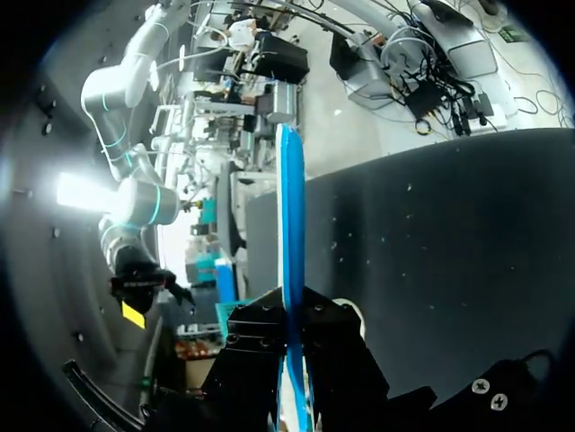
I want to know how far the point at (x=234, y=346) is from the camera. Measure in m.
about 0.062 meters

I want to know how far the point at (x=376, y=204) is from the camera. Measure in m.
about 0.202 meters

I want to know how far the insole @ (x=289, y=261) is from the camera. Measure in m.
about 0.084 meters

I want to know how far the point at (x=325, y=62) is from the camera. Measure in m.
about 1.282 meters

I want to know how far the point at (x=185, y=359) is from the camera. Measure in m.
about 2.669 meters

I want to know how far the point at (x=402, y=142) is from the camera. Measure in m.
about 0.755 meters

